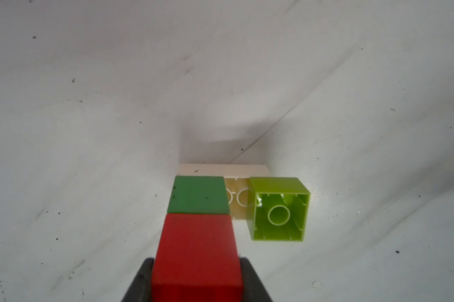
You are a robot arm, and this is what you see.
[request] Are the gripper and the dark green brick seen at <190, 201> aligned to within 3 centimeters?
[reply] Yes
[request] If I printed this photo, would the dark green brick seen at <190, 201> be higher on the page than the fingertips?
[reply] Yes
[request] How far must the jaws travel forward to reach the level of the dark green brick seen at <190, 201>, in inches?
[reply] Roughly 1.0 inches
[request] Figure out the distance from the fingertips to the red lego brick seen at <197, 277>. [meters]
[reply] Roughly 0.025 meters
